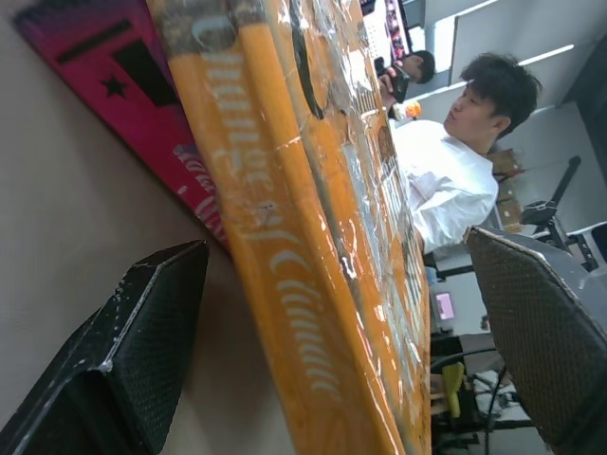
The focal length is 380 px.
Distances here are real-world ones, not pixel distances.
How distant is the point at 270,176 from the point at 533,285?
0.177ft

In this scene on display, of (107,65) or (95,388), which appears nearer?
(95,388)

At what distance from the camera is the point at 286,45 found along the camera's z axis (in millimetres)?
65

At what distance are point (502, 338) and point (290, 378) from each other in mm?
50

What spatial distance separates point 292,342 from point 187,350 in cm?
2.7

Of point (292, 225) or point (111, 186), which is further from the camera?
point (111, 186)

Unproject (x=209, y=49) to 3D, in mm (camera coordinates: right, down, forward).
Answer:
(-17, -32, 65)

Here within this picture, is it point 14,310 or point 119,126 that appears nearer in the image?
point 14,310

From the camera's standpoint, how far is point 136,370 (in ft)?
0.203

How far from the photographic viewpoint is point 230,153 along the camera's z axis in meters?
0.064

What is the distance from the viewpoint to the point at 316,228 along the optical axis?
2.53 inches

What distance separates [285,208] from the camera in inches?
2.54

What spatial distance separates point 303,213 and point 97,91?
6.1 centimetres

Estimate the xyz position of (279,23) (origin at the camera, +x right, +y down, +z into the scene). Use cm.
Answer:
(-0.4, -3.7, 6.6)

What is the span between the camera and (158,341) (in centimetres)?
6.9

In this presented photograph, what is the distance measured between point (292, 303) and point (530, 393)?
51 mm

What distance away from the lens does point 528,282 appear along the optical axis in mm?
72

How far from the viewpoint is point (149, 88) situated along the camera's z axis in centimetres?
8.5

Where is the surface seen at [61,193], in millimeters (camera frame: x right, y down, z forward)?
(-52, -8, 79)

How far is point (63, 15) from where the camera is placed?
0.076 metres
